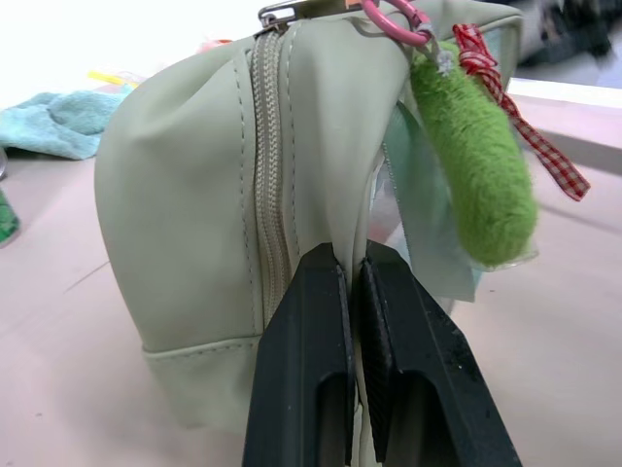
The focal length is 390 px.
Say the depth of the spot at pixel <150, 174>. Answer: approximately 0.103 metres
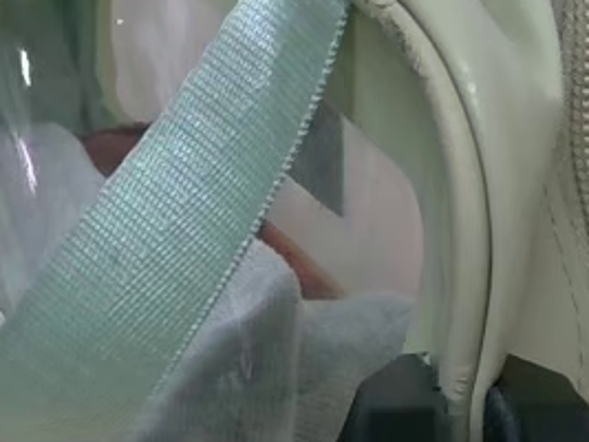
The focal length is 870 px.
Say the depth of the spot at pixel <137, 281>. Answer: approximately 0.112 metres
